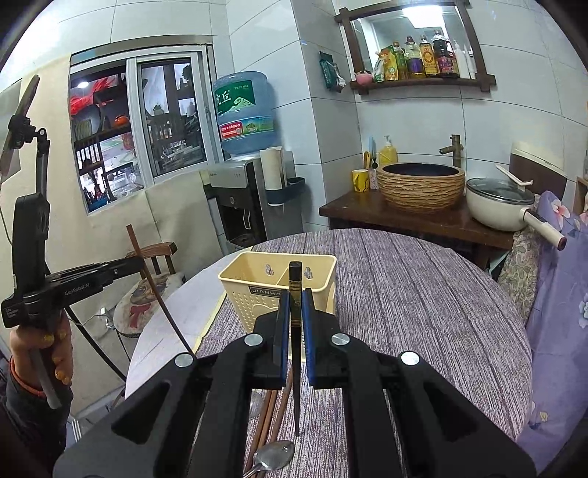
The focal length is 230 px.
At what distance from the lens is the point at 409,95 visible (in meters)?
0.850

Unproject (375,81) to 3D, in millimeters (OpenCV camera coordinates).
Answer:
(398, -764, 858)

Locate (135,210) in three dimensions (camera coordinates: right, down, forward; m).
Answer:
(-0.712, -0.124, 0.828)

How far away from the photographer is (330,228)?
1.062 meters

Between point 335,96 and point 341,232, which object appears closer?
point 341,232

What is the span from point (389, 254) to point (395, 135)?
79.1cm

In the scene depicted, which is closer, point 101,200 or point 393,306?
point 393,306

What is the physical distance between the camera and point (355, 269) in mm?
502

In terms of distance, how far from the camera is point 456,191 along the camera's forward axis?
64.5 centimetres

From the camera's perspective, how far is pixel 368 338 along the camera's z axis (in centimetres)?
32.5

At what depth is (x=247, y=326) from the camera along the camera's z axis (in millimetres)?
313

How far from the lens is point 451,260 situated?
45.3 centimetres

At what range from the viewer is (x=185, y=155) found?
1020 millimetres

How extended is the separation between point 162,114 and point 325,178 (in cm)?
88.8

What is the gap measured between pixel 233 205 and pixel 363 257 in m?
0.684

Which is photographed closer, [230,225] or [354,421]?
[354,421]

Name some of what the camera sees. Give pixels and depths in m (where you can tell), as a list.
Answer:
- metal spoon (273, 455)
- black chopstick (294, 289): 0.111 m

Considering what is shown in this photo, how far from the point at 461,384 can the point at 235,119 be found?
1.067m
